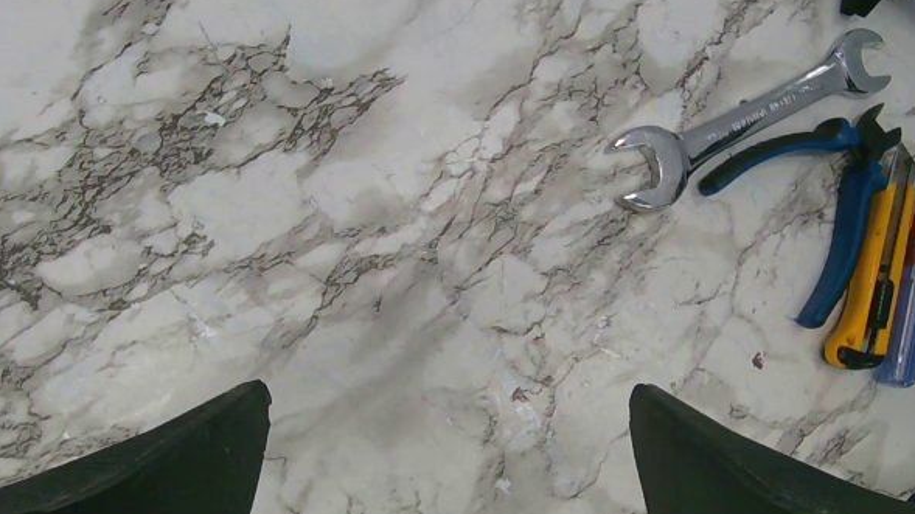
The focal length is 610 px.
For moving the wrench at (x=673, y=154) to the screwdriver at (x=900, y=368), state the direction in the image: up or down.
Down.
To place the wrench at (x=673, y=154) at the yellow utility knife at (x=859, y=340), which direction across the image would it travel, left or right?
Right.
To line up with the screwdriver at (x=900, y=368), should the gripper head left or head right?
Right.
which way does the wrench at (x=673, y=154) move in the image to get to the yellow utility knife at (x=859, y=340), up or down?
Down.
